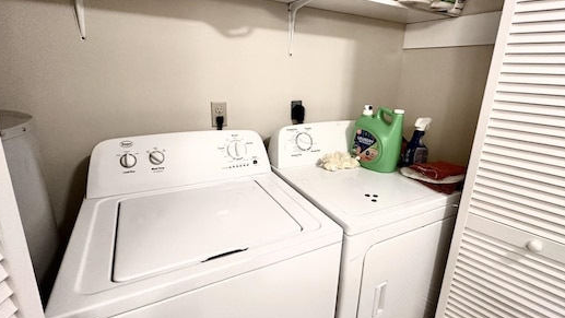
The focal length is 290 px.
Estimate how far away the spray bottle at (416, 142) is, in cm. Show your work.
Opposite edges: (418, 117), (414, 164)
Real size ≈ 26.1 cm
Size in the image = √((418 - 414)² + (164 - 117)²) = 47 px
Distance = focal length × real size / size in the image = 290 × 26.1 / 47 = 161.0 cm
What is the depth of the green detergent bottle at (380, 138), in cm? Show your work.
Opposite edges: (384, 107), (374, 171)
Real size ≈ 34.9 cm
Size in the image = √((384 - 374)² + (171 - 107)²) = 65 px
Distance = focal length × real size / size in the image = 290 × 34.9 / 65 = 155.7 cm
